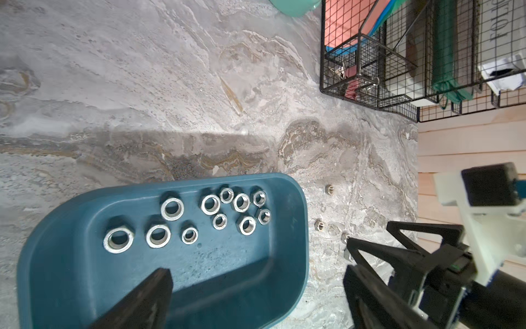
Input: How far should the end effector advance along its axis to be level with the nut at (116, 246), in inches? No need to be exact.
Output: Estimated 3 inches.
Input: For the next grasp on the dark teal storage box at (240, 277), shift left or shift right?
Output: I'm going with left.
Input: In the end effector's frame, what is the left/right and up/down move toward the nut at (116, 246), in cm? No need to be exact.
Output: Move 14 centimeters to the left and 6 centimeters down.
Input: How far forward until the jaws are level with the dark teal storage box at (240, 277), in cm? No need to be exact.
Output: Around 10 centimeters to go.
